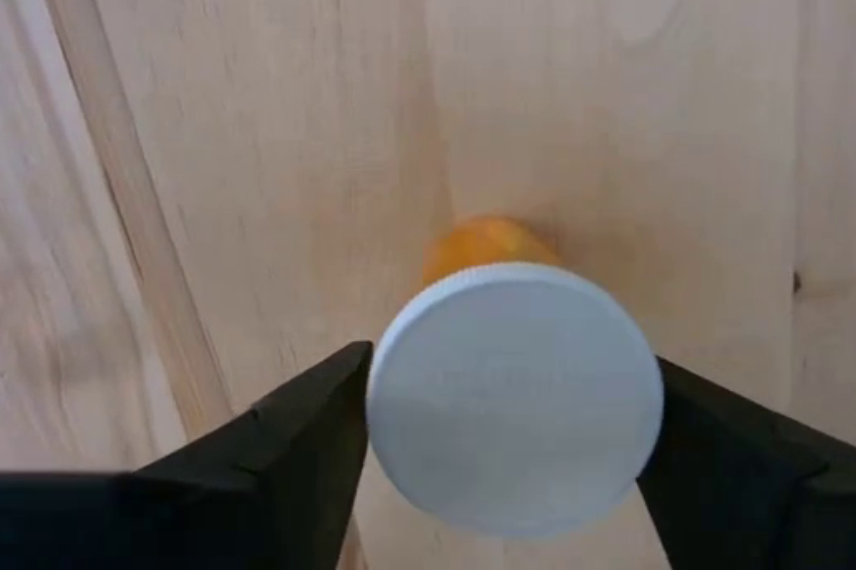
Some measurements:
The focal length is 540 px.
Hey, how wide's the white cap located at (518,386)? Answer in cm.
4.1 cm
